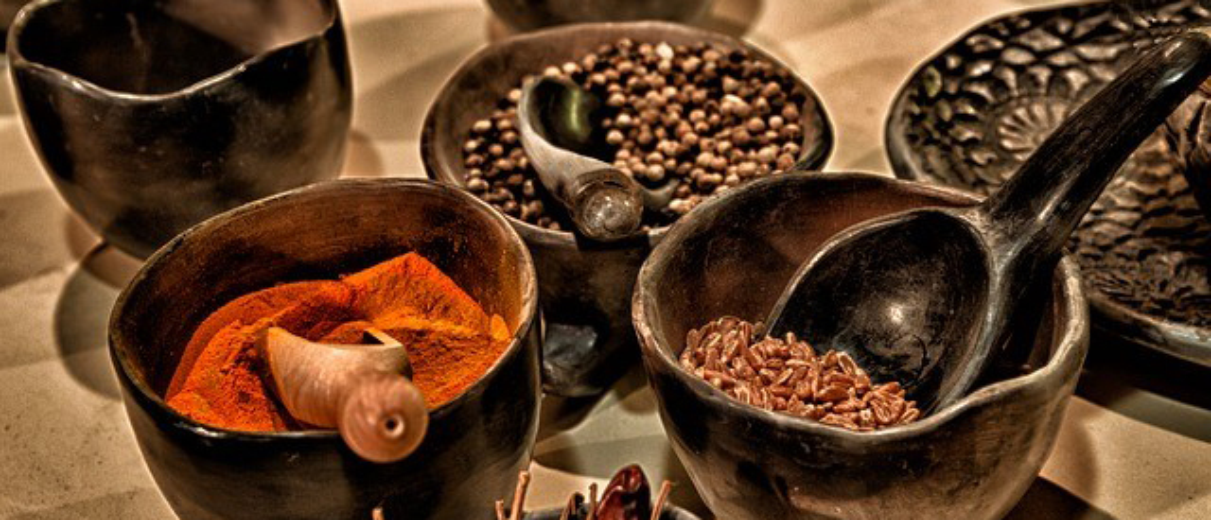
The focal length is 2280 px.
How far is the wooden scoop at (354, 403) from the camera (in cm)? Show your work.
Opposite edges: (273, 393), (421, 393)
True span ≈ 3.3 cm
Apparent span = 421 − 273 = 148 px
Depth = focal length × true span ÷ apparent span = 2280 × 3.3 ÷ 148 = 50.8 cm
